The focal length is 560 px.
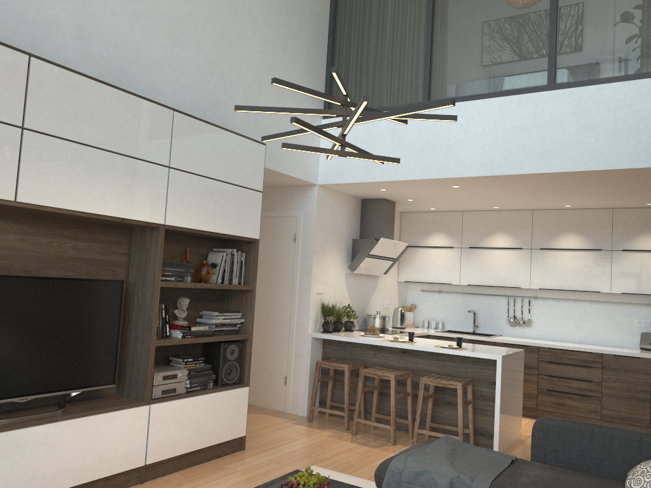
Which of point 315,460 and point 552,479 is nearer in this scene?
point 552,479

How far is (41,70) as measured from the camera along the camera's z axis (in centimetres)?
303

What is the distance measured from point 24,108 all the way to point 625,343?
20.7 ft

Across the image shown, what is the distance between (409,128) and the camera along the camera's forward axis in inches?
213

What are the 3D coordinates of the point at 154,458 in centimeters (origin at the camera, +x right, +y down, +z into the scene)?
(-113, 141, 372)

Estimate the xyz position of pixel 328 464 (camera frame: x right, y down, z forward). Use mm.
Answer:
(22, 1673, 4270)

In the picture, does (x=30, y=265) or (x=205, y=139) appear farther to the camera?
(x=205, y=139)

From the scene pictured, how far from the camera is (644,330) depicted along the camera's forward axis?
6296mm

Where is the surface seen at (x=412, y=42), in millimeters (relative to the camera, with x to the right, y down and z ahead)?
(859, -1984, 5542)

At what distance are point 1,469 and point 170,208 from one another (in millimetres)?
1780

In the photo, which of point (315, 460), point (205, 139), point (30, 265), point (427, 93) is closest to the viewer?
point (30, 265)

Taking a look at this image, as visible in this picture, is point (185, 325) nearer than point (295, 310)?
Yes

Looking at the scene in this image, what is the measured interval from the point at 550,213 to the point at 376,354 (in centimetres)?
278

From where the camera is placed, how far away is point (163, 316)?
154 inches

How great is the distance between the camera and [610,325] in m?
6.48

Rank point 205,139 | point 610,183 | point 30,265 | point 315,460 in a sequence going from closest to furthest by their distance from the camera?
point 30,265, point 205,139, point 315,460, point 610,183

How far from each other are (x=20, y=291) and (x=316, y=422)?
326cm

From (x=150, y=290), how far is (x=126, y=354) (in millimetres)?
484

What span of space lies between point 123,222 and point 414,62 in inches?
131

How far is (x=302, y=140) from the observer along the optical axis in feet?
18.7

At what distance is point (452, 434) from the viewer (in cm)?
515

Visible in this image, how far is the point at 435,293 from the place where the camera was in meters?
7.65

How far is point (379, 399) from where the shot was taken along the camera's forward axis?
18.3 ft
